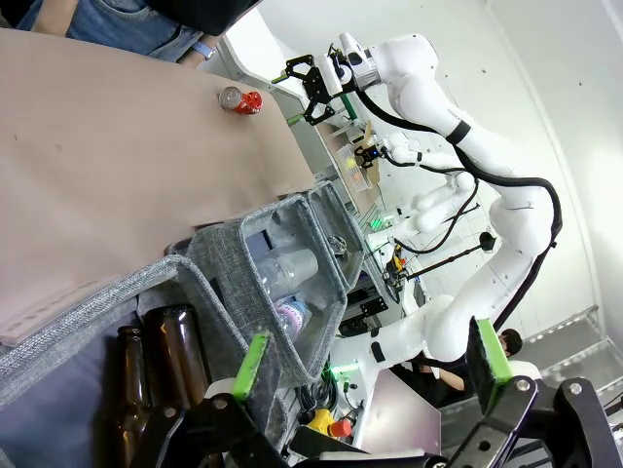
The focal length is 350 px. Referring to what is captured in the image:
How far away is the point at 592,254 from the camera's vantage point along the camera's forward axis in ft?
8.965

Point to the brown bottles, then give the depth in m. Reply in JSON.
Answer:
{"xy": [160, 367], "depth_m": 0.295}

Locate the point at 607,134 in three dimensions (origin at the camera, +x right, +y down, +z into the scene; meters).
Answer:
(2.186, -0.779, 1.867)

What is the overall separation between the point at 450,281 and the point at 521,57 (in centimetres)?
239.3

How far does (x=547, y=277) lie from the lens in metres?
3.056

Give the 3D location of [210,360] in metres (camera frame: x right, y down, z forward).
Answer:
(-0.112, 0.133, 0.363)

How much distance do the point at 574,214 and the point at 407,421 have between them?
120.56 inches

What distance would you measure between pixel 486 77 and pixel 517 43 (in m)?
0.503

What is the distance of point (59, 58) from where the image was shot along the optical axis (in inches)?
13.12

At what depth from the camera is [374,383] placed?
96.8cm

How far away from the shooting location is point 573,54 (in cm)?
185.5

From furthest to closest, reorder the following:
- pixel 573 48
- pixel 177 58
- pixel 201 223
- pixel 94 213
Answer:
pixel 573 48
pixel 177 58
pixel 201 223
pixel 94 213

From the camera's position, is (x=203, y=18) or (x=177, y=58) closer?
(x=203, y=18)

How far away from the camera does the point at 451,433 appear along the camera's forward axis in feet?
9.262

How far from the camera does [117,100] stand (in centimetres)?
42.0

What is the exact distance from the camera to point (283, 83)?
129.2cm

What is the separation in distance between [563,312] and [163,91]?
13.110 feet

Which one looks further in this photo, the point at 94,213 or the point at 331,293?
the point at 331,293
